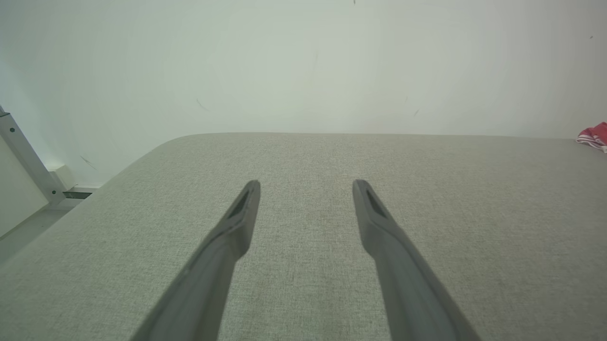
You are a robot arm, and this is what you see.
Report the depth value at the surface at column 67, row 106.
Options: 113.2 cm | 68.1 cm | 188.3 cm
68.1 cm
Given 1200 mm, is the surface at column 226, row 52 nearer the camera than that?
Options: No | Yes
Yes
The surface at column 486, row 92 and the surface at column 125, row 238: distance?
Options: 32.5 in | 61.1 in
32.5 in
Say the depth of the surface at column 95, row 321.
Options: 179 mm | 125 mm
179 mm
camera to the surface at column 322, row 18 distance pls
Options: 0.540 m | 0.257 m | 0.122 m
0.540 m
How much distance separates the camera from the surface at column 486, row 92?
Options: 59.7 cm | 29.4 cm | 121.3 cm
59.7 cm
